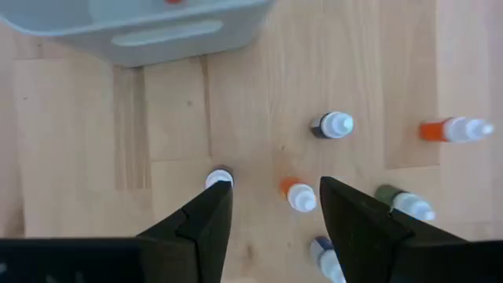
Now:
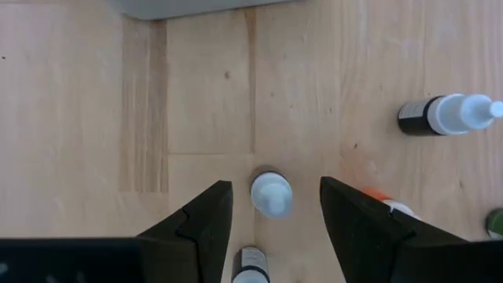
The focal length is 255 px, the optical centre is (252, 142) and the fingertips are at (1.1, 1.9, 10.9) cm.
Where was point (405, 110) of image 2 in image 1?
[314, 121]
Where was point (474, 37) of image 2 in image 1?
[359, 71]
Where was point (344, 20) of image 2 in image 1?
[270, 61]
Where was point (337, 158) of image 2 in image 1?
[270, 157]
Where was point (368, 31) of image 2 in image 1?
[287, 68]
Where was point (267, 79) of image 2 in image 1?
[218, 105]
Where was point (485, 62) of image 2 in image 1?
[368, 87]
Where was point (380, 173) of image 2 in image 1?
[300, 165]
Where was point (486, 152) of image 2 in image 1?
[372, 147]
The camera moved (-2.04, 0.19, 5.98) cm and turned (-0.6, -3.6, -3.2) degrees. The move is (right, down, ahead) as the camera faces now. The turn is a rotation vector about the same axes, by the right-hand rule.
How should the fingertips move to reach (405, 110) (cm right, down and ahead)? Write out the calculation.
In image 1: (314, 121)
Lens distortion: small
Without the rotation = (314, 121) rotated by (0.6, 3.6, 3.2) degrees = (332, 122)
Disparity in x = 332 - 405 = -73 px
Pixels from centre = 332 - 252 = 80 px
Depth = (focal length * move right - pixels from centre * move ahead) / disparity = (255 * (-2.04) - 80 * 5.98) / (-73) = (-520.2 - 478.4) / (-73) = -998.6 / (-73) = 13.7 cm
Right of the camera = (x - centre x) * depth / focal length = (405 - 252) * 13.7 / 255 = 8.2 cm
Down from the camera = (y - centre y) * depth / focal length = (110 - 142) * 13.7 / 255 = -1.7 cm
From the fingertips = (right, down, depth) - fingertips = (8.2, -1.7, 13.7) - (1.1, 1.9, 10.9) = (7.1, -3.6, 2.8) cm
Between the fingers? no
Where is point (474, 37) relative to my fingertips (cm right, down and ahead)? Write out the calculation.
In image 1: (359, 71)
Lens distortion: small
Without the rotation = (359, 71) rotated by (0.6, 3.6, 3.2) degrees = (383, 73)
Disparity in x = 383 - 474 = -91 px
Pixels from centre = 383 - 252 = 131 px
Depth = (focal length * move right - pixels from centre * move ahead) / disparity = (255 * (-2.04) - 131 * 5.98) / (-91) = (-520.2 - 783.38) / (-91) = -1303.58 / (-91) = 14.3 cm
Right of the camera ≈ 12.6 cm
Down from the camera ≈ -6.0 cm
From the fingertips = (right, down, depth) - fingertips = (12.6, -6.0, 14.3) - (1.1, 1.9, 10.9) = (11.5, -7.9, 3.4) cm
Between the fingers? no
